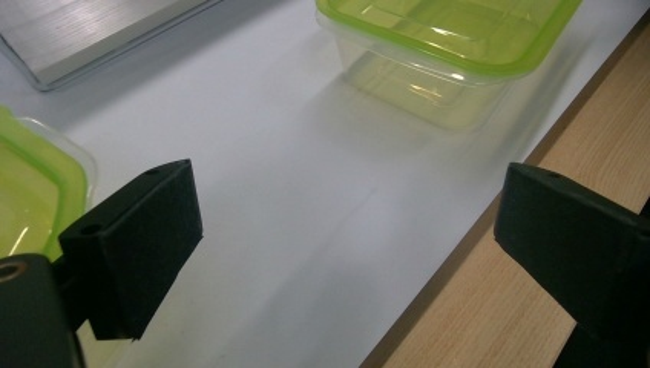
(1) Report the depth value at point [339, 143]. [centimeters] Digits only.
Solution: 18.1
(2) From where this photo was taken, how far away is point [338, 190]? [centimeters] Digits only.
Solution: 16.4
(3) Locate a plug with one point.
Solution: plug not visible
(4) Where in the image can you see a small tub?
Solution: [29, 190]
